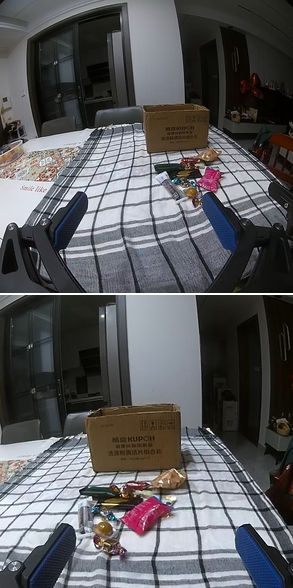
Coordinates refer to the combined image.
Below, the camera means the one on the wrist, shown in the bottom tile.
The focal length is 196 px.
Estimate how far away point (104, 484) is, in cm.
44.7
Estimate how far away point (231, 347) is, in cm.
308.2
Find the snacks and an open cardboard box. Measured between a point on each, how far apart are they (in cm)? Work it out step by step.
Snacks: pixel (131, 505), depth: about 34.9 cm
Open cardboard box: pixel (134, 442), depth: about 46.6 cm
Difference in the image plane: about 13.0 cm
Depth difference = 46.6 - 34.9 = 11.7 cm
Total distance = sqrt(difference in the image plane^2 + depth difference^2) = sqrt(13.0^2 + 11.7^2) = 17.5 cm
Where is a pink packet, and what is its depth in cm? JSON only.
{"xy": [146, 510], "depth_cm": 31.1}
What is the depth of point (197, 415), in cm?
161.0
